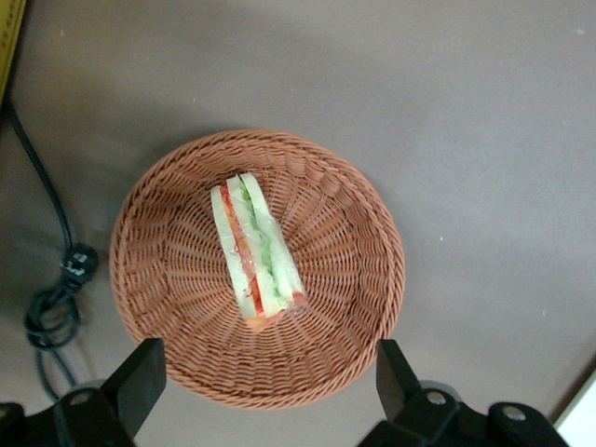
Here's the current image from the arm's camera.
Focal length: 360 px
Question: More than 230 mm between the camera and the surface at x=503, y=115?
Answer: yes

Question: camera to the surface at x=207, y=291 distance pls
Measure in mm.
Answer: 404 mm

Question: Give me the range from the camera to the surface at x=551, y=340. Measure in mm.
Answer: 415 mm

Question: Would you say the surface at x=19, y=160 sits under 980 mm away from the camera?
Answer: yes

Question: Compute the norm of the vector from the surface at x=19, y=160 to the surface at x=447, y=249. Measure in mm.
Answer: 480 mm

